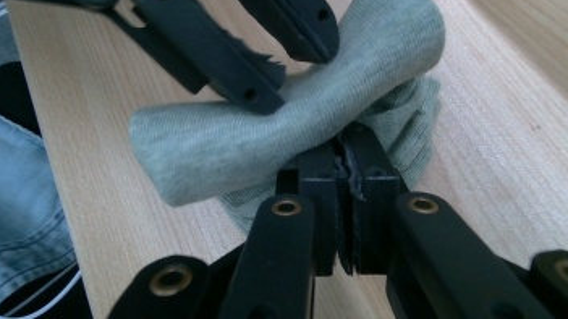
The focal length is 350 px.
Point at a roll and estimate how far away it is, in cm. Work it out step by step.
Pixel: (284, 125)
Opposite edges: (149, 177), (435, 6)
Apparent size = sqrt((435 - 149)^2 + (177 - 6)^2) = 333 px
Actual size: about 6.9 cm
Depth = focal length * actual size / apparent size = 350 * 6.9 / 333 = 7.3 cm
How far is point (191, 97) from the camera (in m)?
0.139
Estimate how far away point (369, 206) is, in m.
0.061
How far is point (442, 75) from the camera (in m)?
0.126
